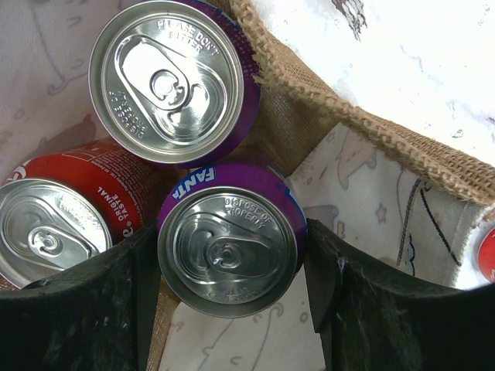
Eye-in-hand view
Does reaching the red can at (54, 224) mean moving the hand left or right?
Left
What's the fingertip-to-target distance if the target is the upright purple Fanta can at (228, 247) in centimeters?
4.0 centimetres
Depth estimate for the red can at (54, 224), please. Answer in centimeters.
11.7 centimetres
